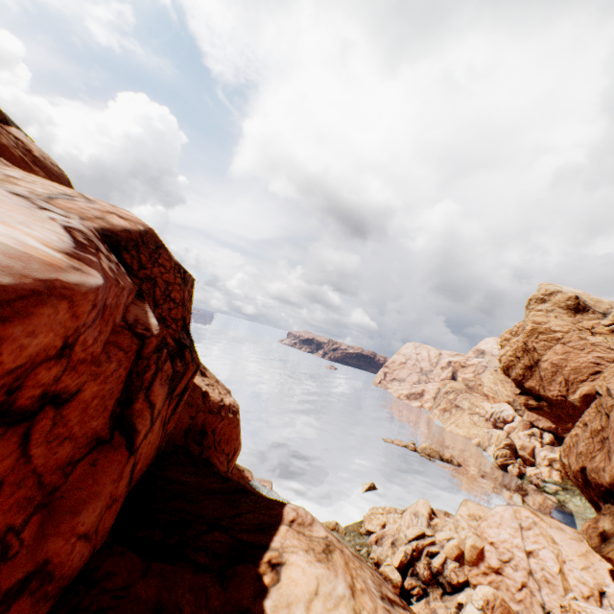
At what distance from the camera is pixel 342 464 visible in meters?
53.1

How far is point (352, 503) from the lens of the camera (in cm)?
4162

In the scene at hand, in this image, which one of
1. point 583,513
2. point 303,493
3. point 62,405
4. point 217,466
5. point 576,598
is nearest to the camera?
point 62,405

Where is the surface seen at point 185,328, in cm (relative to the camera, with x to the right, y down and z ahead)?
(-436, 78, 1103)

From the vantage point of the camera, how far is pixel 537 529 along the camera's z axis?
25844mm

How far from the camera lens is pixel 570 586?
22469mm

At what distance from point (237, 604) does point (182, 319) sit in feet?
26.2

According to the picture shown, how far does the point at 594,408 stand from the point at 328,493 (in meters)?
32.1

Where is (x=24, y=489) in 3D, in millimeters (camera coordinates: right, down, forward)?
(-4548, 2942, 4941)

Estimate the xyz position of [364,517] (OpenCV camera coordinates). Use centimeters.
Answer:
(679, 2504, 3650)

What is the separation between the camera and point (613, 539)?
1877cm

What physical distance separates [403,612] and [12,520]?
9.41 meters

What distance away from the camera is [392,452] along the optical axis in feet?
217

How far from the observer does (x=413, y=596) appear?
26.8m

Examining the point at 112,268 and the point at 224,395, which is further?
the point at 224,395

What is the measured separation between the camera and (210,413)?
16672 mm

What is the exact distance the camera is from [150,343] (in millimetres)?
7969

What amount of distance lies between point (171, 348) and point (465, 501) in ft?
124

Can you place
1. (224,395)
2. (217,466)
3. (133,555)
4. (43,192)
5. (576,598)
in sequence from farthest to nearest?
(576,598) → (224,395) → (217,466) → (43,192) → (133,555)

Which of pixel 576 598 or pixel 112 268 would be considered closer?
pixel 112 268

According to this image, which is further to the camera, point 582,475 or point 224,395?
point 582,475

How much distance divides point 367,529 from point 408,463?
31612 millimetres

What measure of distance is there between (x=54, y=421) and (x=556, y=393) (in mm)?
61242
